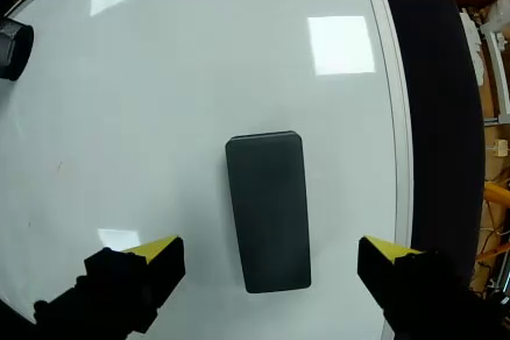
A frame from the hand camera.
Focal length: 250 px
Any idea how wide the eraser is?
Answer: 0.046m
what depth is the eraser at
Answer: 0.149m
